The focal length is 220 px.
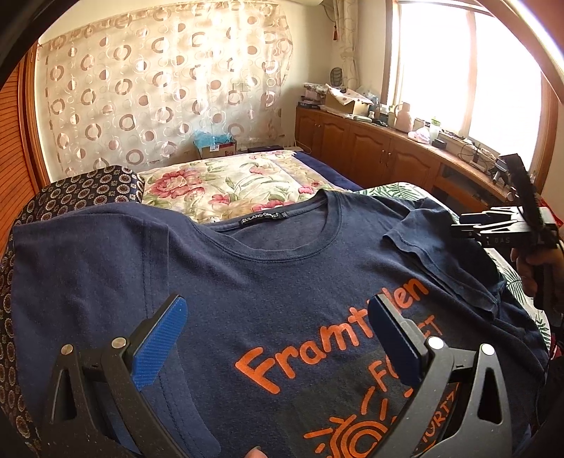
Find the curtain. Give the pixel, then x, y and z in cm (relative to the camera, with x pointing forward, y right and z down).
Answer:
[159,87], at (117.2, -89.2, -112.8)

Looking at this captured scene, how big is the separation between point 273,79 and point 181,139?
93.9 cm

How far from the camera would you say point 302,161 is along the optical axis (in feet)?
3.880

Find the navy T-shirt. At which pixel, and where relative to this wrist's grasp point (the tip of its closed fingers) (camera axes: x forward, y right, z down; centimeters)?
(246, 282), offset (5.5, -2.6, 0.4)

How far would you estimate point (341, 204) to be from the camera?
0.289 meters

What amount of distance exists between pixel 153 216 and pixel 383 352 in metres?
0.222

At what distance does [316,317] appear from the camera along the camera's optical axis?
16.4 cm

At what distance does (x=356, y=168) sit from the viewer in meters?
1.475

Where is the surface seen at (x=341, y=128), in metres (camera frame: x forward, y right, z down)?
(1.468, 0.489, -0.830)

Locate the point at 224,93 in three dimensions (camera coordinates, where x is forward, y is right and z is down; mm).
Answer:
(1456, -431, -1167)

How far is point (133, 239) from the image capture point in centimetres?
13.9

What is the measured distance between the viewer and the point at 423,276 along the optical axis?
0.646 ft

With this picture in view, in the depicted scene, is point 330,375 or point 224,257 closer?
point 330,375

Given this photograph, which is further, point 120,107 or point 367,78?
point 367,78

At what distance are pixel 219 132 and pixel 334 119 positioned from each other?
94.9 cm

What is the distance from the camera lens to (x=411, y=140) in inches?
41.18

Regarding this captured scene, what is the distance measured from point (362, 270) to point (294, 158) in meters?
1.140

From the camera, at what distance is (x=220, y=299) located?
165mm

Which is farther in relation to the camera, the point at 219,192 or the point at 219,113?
the point at 219,113
